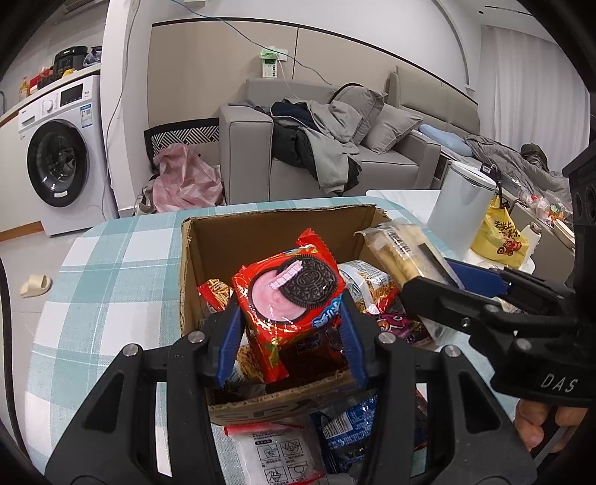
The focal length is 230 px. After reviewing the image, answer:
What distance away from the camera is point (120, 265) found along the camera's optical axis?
1.045 feet

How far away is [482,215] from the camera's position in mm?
512

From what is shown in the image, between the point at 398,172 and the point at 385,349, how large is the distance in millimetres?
1766

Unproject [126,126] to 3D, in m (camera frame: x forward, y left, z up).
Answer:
(1.001, 0.988, 0.641)

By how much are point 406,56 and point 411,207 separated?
228.5 centimetres

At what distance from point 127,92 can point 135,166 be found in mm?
524

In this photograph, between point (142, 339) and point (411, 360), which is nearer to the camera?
point (411, 360)

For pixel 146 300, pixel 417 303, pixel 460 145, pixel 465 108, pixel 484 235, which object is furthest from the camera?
pixel 465 108

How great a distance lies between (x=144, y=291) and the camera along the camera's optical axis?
287 mm

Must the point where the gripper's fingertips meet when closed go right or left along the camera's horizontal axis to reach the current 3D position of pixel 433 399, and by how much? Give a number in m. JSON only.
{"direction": "right", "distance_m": 0.050}

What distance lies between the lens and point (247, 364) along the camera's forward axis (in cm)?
13.2

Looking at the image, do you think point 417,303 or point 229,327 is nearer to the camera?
point 229,327

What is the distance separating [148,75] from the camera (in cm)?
118.4

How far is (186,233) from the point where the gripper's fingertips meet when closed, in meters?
0.131

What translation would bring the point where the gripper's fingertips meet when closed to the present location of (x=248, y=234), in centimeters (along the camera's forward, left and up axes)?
(12.6, 4.9, 3.4)

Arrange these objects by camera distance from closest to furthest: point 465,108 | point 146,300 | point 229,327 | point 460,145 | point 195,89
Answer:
point 229,327 < point 146,300 < point 195,89 < point 460,145 < point 465,108

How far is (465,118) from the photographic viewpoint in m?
2.428

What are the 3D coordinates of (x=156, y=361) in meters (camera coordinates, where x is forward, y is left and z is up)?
(0.062, 0.048, -0.046)

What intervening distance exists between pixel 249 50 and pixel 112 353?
79.34 inches

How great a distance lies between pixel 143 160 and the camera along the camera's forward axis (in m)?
1.441

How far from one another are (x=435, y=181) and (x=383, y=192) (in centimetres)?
117.8

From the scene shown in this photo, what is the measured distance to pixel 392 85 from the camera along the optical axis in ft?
6.348

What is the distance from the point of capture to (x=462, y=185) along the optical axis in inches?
19.93

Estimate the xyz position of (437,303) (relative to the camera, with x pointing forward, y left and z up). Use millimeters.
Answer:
(117, -90, -43)

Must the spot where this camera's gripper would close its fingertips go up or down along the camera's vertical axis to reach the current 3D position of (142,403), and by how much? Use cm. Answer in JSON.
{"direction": "down", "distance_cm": 1.8}

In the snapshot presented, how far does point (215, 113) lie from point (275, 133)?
2.715 ft

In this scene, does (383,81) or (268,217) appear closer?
(268,217)
